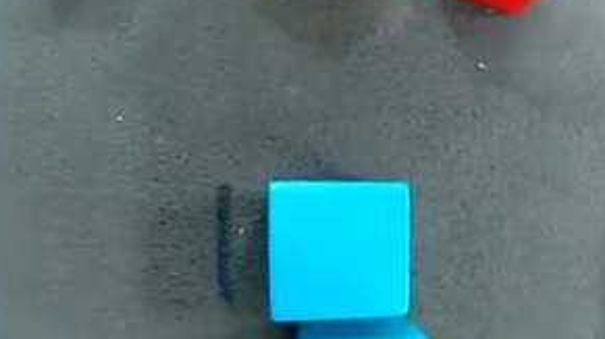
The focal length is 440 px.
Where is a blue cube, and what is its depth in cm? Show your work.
Location: (337, 236)
Endpoints: (269, 251), (410, 251)
Apparent size = 410 - 269 = 141 px
True size ~ 3.0 cm
Distance = focal length * true size / apparent size = 440 * 3.0 / 141 = 9.4 cm
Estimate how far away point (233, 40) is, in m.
0.120
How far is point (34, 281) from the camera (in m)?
0.101
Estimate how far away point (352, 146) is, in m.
0.124
